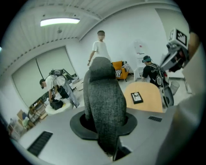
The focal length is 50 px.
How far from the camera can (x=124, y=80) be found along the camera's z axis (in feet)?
5.456

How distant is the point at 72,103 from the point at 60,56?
99.22 inches

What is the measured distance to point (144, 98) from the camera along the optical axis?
435 mm

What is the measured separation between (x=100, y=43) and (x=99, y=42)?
0.147ft

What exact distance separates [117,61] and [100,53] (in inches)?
37.75

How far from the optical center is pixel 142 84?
63.4 centimetres

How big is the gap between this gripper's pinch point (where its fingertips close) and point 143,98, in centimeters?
58.6

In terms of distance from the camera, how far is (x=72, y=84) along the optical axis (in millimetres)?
2064

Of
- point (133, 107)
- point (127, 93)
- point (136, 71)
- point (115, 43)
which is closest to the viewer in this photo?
point (133, 107)

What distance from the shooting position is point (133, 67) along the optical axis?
64.80 inches

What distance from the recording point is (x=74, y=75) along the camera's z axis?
2638mm

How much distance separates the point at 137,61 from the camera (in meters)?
1.311

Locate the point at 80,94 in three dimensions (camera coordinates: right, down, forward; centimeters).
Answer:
(-87.6, 53.5, 180.1)

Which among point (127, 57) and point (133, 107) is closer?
point (133, 107)

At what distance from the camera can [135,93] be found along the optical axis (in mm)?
514

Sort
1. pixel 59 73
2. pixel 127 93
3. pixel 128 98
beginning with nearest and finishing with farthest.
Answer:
pixel 128 98
pixel 127 93
pixel 59 73

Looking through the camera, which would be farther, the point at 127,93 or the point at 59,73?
the point at 59,73

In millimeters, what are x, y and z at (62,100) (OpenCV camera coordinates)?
(-1334, 632, 1288)

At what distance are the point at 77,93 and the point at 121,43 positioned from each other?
271.0cm

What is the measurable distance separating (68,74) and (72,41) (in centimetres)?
261.5

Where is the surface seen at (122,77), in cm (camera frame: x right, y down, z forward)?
(63.6, -13.0, 151.6)

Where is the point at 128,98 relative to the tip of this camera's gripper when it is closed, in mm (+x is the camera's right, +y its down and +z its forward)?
(308, 154, 423)

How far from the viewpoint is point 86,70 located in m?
3.017

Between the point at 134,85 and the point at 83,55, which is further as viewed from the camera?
the point at 83,55

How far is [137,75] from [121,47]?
118.0 centimetres

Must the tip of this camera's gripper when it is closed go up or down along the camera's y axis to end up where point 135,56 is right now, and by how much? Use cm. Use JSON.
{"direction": "up", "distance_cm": 94.8}

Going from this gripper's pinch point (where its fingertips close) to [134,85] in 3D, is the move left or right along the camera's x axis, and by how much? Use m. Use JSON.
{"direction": "right", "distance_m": 0.498}
